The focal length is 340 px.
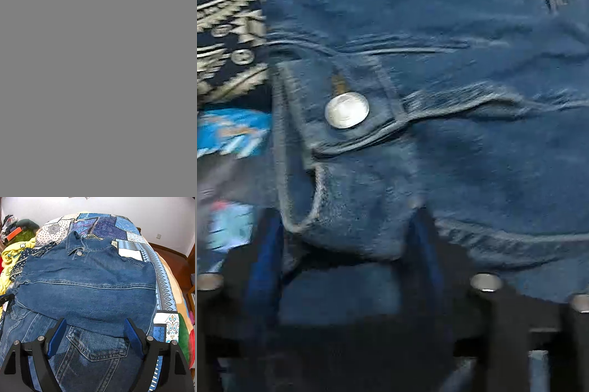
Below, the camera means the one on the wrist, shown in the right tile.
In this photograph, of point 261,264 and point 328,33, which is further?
point 328,33

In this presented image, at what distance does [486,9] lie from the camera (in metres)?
0.220

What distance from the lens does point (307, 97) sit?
153 millimetres

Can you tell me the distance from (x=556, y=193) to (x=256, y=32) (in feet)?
0.700

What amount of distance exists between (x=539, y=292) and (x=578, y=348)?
7.8 cm

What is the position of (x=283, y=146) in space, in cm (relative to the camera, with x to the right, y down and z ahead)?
(-4.9, -2.1, 14.7)

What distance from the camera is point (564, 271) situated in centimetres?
14.4

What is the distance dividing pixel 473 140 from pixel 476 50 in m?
0.069

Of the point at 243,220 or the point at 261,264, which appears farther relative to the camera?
the point at 243,220

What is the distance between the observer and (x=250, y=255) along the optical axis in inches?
3.67

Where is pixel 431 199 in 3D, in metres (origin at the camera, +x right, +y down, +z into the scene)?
(0.017, 0.002, 0.150)

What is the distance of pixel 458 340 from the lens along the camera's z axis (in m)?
0.072

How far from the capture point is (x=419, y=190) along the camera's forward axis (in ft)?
0.493

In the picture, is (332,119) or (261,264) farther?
(332,119)

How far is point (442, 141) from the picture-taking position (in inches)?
6.23

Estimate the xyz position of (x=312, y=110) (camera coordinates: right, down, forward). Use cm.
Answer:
(-3.6, -3.9, 15.0)

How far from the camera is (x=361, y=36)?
18.1 cm

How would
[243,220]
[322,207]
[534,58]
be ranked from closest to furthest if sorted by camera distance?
1. [322,207]
2. [243,220]
3. [534,58]

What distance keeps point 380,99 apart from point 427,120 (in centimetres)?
2.4

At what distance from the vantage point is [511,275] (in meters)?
0.144

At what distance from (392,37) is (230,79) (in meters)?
0.106

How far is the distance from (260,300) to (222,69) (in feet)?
0.548

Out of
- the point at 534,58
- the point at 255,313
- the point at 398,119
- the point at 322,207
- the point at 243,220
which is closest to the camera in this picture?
the point at 255,313
